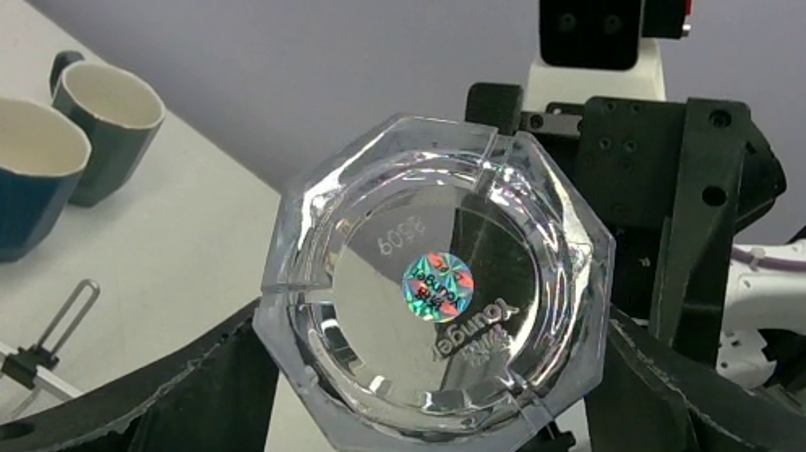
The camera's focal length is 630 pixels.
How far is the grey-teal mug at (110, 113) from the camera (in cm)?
54.8
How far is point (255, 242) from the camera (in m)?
0.695
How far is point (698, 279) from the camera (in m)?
0.218
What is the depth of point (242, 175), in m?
0.759
